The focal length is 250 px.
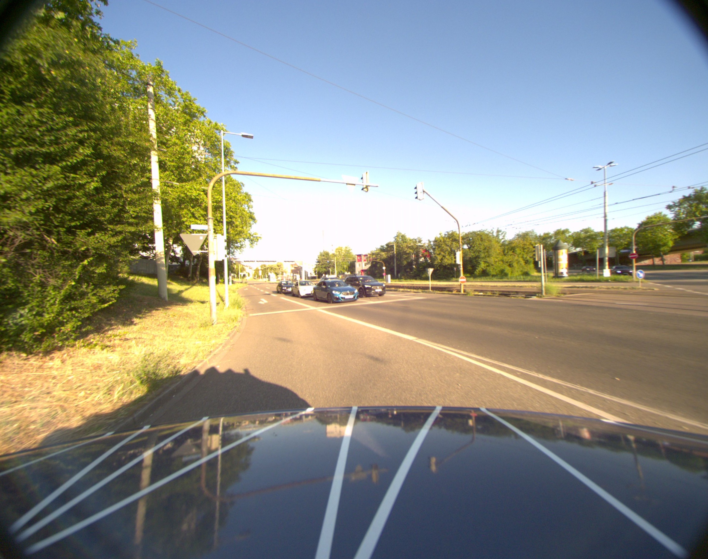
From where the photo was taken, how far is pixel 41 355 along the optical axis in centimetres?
392

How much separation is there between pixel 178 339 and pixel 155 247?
753 cm

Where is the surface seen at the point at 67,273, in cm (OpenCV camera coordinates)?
(-510, -16, 440)

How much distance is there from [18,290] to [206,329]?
157 inches

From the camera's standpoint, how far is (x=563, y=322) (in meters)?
7.66

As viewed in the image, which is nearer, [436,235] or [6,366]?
[6,366]

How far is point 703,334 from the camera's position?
588 centimetres

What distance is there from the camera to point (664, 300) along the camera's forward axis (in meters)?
11.9

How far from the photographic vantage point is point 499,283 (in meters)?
32.9

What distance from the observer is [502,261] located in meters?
57.3

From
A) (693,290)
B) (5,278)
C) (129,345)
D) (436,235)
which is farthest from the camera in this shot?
(436,235)

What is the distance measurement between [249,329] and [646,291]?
2453 centimetres

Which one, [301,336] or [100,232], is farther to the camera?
[301,336]

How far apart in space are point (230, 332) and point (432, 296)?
14578mm

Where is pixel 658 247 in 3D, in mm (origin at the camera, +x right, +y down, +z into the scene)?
(73966, -8381, 60736)

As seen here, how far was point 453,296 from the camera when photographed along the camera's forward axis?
17961mm

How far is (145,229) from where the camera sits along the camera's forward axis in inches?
217

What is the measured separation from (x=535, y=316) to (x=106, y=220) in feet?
40.0

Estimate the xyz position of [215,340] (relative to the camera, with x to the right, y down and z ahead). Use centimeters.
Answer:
(-378, 158, 671)

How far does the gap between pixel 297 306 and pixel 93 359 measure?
10.8m

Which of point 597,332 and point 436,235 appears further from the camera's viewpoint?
point 436,235

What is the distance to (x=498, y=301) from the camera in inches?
539

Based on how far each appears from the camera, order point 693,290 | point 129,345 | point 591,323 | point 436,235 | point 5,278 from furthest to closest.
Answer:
1. point 436,235
2. point 693,290
3. point 591,323
4. point 129,345
5. point 5,278
